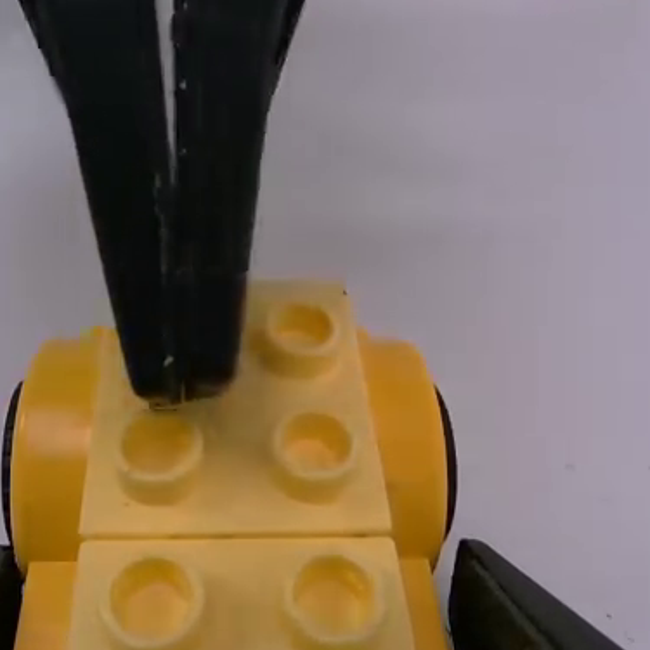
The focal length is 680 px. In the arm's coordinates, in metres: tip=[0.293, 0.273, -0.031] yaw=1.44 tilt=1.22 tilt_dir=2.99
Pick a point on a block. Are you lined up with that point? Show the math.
Block: at (273, 456)
Going straight down, the gripper lands at: (239, 583)
Offset right in the image ≈ 0.003 m
Offset up in the image ≈ 0.002 m
Image right, in the arm's axes = (cos(yaw), sin(yaw)) = (cos(1.44), sin(1.44)) = (0.130, 0.991)
Image up, in the arm's axes = (-sin(yaw), cos(yaw)) = (-0.991, 0.130)
Move = offset right * image right + offset up * image up = 0.003 * (0.130, 0.991) + 0.002 * (-0.991, 0.130) = (-0.002, 0.003) m
Goal = tip + move = (0.293, 0.273) + (-0.002, 0.003) = (0.291, 0.276) m
Length of the move = sqrt((-0.002)^2 + 0.003^2) = 0.004 m
Lined up (within 0.02 m)? 0.004 < 0.02, so yes
